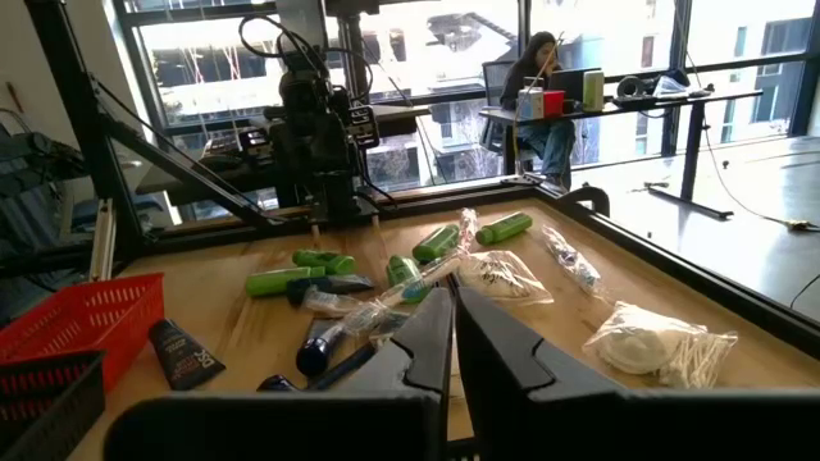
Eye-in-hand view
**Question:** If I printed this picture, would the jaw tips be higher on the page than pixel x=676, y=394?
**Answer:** yes

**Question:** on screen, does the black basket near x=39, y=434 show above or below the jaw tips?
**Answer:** below

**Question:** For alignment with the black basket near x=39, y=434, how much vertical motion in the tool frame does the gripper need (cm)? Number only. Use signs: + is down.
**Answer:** +17.2

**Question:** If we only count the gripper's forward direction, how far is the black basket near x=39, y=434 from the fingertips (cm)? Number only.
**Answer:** 11.4

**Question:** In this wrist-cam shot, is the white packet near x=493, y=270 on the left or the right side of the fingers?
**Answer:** right

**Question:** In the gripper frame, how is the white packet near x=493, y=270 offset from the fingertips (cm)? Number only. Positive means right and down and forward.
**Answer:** [+7.4, +15.5, +33.1]

